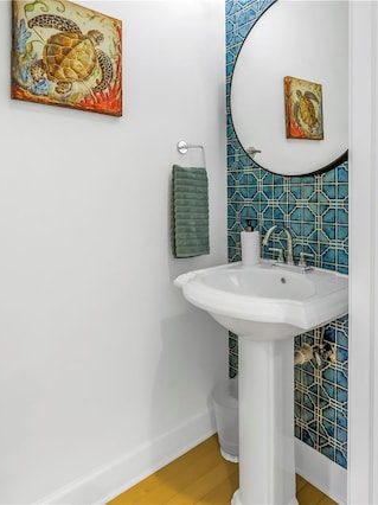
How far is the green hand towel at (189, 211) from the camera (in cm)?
163.9
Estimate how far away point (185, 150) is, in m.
1.68
